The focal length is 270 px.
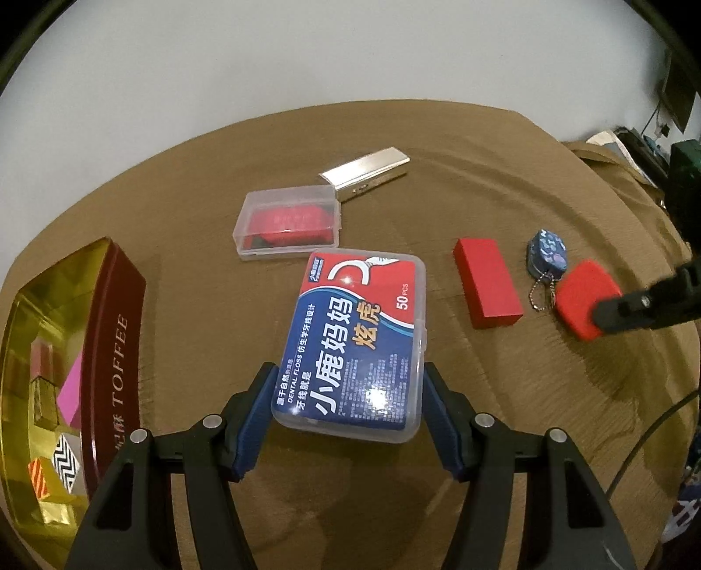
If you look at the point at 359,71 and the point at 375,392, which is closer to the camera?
the point at 375,392

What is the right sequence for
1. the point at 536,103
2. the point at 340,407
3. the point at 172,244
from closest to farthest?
the point at 340,407 → the point at 172,244 → the point at 536,103

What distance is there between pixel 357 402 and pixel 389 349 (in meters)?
0.023

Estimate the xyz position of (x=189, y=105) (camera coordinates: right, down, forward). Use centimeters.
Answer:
(-23.9, -28.7, 28.0)

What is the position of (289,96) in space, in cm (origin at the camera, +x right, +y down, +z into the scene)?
(-9.0, -31.1, 33.1)

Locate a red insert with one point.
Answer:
(287, 221)

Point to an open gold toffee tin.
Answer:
(122,315)

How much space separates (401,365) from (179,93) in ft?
1.475

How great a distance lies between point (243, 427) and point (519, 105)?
730mm

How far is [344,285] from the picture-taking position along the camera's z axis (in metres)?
0.114

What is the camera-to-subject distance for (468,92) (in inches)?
15.09

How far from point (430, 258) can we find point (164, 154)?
0.438m

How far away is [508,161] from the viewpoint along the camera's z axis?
336 mm

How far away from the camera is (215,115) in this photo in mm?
313

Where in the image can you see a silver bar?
[366, 173]

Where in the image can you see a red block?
(486, 283)

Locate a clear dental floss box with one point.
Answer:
[357,342]

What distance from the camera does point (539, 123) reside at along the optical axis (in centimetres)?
46.1

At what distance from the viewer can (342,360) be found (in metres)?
0.097

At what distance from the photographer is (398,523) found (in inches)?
5.01

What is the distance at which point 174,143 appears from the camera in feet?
1.046
